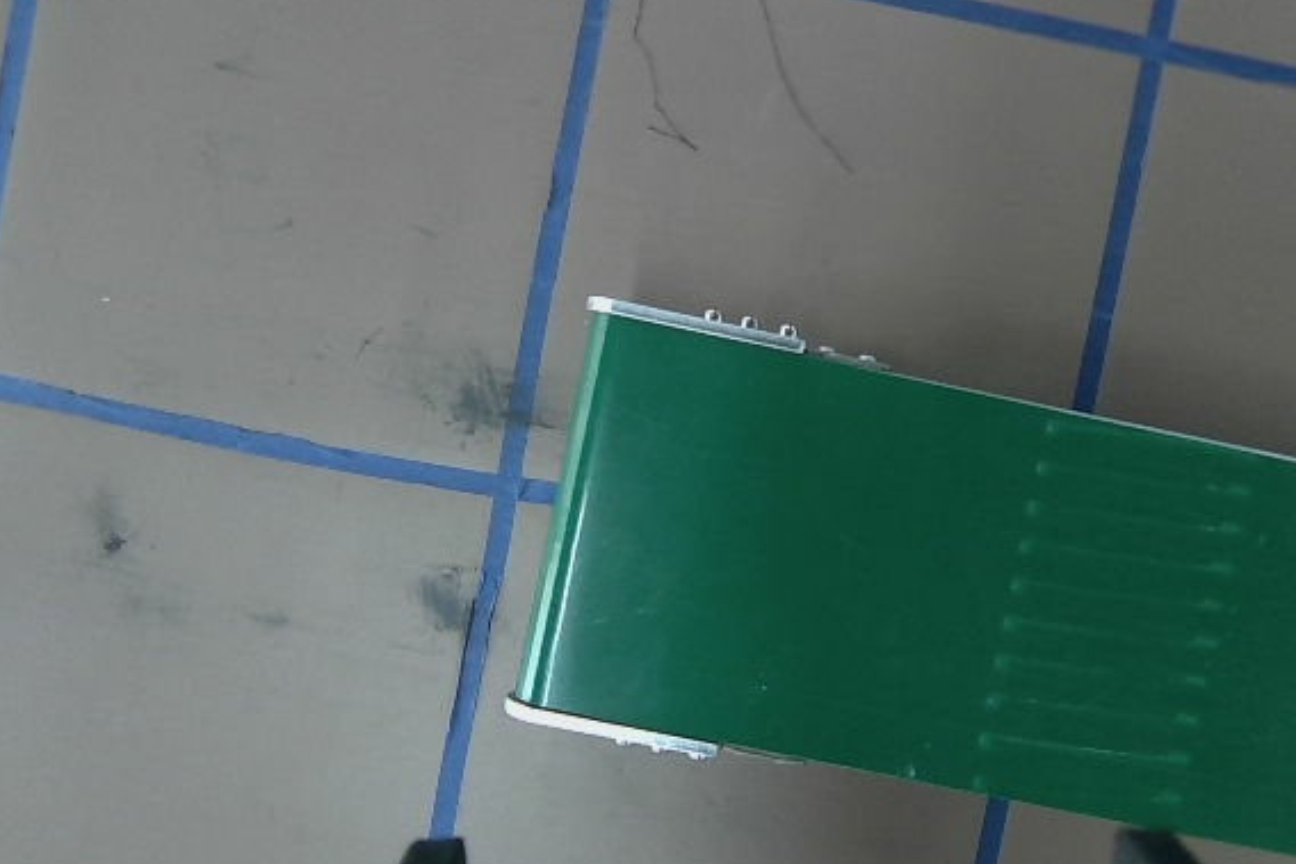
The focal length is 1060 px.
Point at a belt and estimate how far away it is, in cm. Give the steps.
Position in the image: (945, 571)
Edges: (968, 790), (1041, 407)
Span in the image = √((1041 - 968)² + (790 - 407)²) = 390 px
Physical span ≈ 14.6 cm
Depth = focal length · physical span / span in the image = 1060 · 14.6 / 390 = 39.7 cm
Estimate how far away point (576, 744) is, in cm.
46.7
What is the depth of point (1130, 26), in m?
0.46
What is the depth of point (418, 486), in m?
0.46
